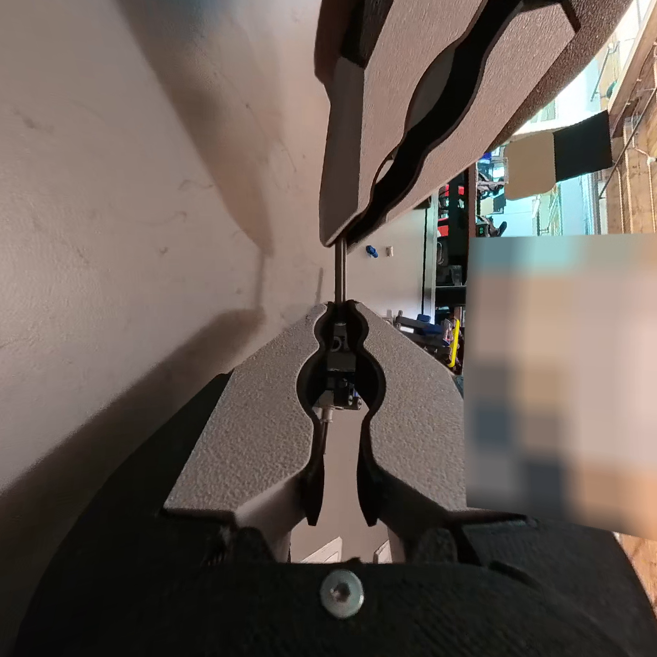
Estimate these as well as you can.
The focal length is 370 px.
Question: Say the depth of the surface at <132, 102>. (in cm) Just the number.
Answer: 9.9

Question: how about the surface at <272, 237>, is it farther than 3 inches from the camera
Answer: yes

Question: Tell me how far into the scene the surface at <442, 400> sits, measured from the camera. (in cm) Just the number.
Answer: 8.6

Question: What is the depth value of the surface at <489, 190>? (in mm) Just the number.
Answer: 2265

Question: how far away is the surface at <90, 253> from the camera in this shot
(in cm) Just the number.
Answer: 8.9

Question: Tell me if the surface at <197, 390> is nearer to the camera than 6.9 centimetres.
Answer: no

